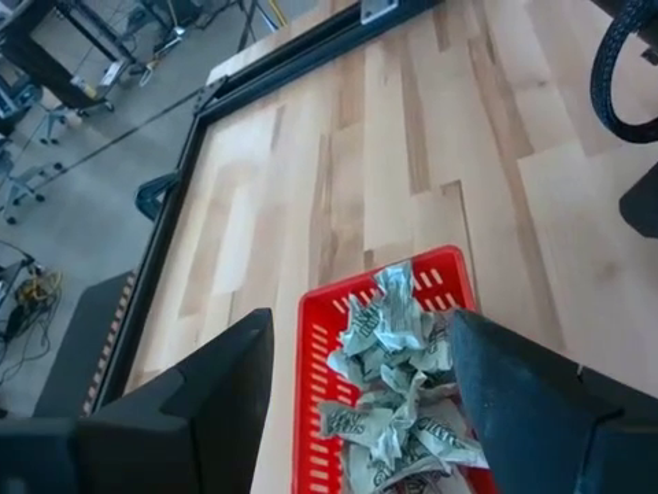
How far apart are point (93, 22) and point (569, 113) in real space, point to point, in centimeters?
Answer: Around 461.9cm
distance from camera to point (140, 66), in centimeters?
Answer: Around 401.5cm
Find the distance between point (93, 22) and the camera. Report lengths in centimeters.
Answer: Around 389.4cm
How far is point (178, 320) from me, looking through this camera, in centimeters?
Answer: Around 45.6cm
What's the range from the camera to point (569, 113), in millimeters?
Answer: Around 337mm
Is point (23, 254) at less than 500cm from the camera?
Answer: Yes
